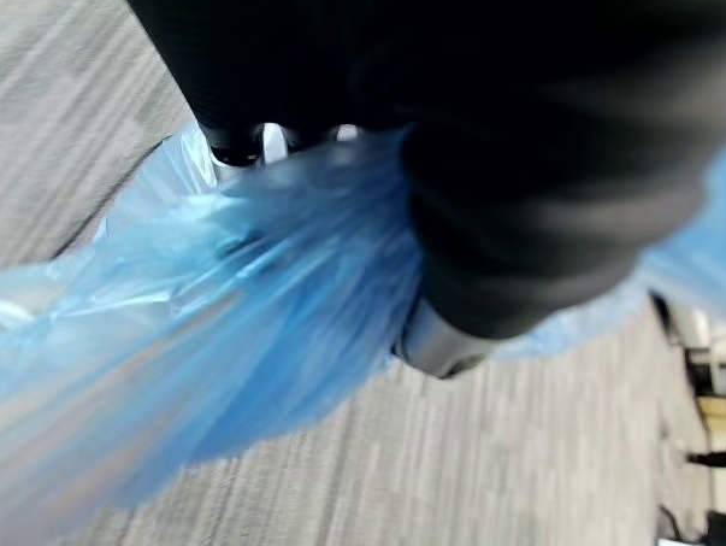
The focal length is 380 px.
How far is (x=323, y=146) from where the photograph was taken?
0.346 feet

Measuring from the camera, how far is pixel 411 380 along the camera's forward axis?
3.080 feet

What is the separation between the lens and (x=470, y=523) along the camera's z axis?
104.2 cm

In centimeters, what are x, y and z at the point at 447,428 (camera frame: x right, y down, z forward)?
(23.6, 43.7, 102.2)

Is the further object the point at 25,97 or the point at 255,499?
the point at 255,499

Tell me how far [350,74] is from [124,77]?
0.671m

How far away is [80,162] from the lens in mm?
526

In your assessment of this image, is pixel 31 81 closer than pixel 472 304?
No

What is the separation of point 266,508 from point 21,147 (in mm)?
631

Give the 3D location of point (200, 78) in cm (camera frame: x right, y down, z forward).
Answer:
(-3.4, -4.0, 8.3)

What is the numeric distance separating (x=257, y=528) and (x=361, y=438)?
0.862 feet

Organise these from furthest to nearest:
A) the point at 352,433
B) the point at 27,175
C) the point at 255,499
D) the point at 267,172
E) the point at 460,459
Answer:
the point at 460,459 > the point at 352,433 > the point at 255,499 > the point at 27,175 > the point at 267,172

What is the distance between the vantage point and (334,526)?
28.02 inches

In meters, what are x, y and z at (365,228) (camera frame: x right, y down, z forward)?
(0.001, -0.012, 0.100)

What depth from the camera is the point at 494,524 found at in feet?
3.725

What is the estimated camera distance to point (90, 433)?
12.9cm

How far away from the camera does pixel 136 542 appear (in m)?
0.492

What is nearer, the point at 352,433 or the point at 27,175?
the point at 27,175

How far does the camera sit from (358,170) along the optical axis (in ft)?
0.331

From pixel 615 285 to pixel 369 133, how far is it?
0.066 metres

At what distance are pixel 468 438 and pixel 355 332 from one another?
1.153m

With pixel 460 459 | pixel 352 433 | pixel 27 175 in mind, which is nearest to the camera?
pixel 27 175

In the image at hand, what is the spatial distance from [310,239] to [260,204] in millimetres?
21
